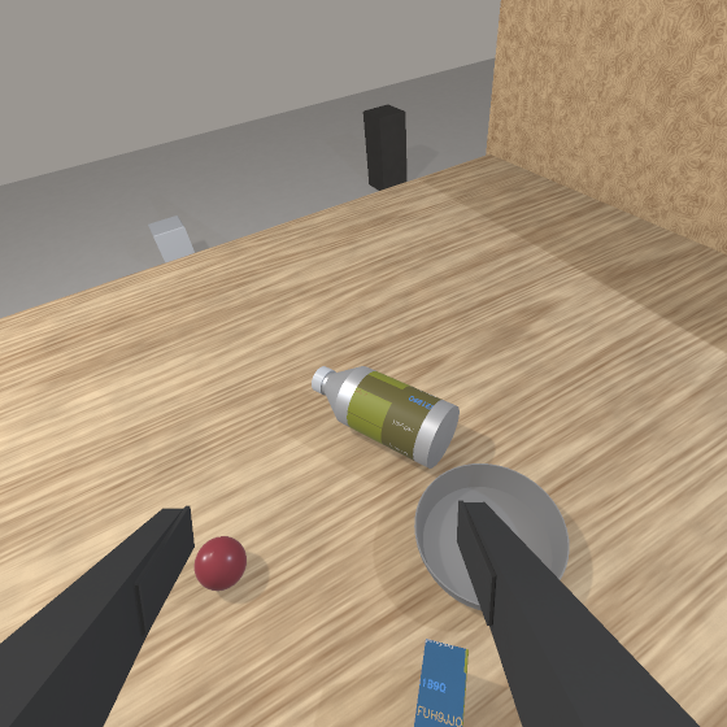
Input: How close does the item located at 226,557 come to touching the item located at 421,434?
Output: 15.0 cm
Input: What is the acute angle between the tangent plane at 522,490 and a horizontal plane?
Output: 77°
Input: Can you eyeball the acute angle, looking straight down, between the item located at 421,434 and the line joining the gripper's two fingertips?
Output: 36°
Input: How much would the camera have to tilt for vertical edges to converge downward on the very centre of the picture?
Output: 45°
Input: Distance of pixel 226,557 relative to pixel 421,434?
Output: 19.6 cm
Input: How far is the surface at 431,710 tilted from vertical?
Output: 90°
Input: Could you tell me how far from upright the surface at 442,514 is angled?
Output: 90°
